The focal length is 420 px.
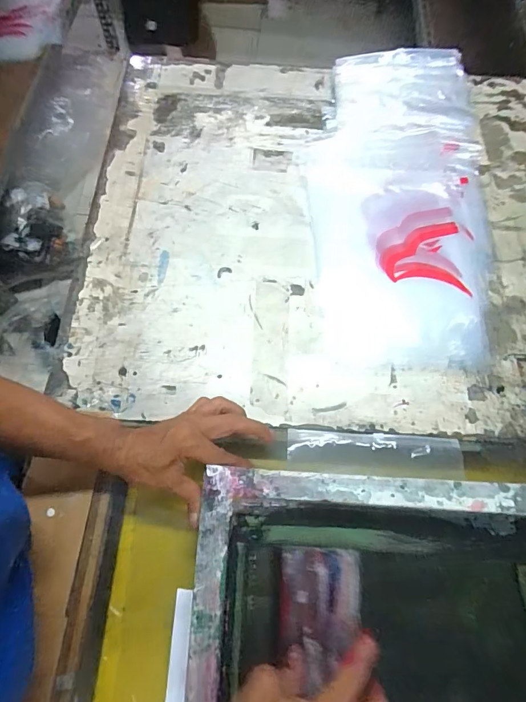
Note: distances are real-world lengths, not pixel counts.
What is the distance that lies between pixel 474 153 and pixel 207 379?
0.53m

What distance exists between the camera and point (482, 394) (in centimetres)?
50.7

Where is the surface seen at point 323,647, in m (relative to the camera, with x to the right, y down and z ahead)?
(0.052, 0.255, 0.361)

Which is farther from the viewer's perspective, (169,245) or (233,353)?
(169,245)

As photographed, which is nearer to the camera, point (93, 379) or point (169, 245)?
point (93, 379)

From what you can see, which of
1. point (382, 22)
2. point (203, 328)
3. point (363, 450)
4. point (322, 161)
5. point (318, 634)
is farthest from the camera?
point (382, 22)

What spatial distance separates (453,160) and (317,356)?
367 mm

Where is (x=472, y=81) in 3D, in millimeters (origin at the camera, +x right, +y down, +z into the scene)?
(353, -454, 707)

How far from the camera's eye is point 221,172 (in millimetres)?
632

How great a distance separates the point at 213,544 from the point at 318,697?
0.14 meters

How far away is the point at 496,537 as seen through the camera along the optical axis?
0.44m

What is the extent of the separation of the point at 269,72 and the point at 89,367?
58.4 centimetres

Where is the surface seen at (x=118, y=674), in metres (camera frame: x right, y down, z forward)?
(-0.149, 0.333, 0.431)

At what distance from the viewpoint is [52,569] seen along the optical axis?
0.42 meters

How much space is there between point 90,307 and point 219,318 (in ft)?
0.54

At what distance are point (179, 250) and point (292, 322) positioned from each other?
0.19 m

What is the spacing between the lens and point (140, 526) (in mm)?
490

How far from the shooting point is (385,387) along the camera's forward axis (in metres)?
0.51

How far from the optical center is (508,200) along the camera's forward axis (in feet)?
2.03

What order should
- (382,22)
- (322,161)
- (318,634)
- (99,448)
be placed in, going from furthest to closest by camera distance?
(382,22), (322,161), (99,448), (318,634)

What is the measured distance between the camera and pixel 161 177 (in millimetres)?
626

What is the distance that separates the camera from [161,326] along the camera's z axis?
536mm

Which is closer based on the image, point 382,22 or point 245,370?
point 245,370
